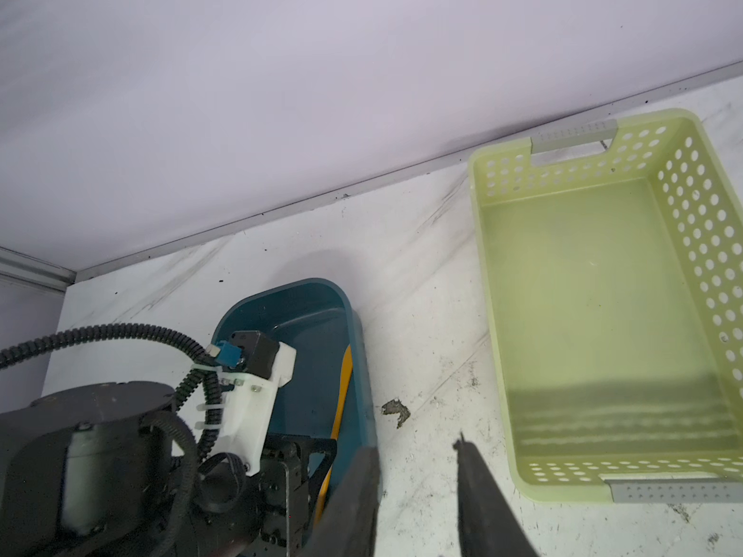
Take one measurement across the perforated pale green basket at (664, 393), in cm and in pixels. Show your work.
Real size ≈ 29.6 cm
Edge pixels: (633, 116), (689, 500)
Apparent size = sqrt((689 - 633)^2 + (500 - 116)^2) = 388 px
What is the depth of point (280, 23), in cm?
29.2
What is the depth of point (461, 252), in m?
0.388
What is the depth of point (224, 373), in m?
0.228
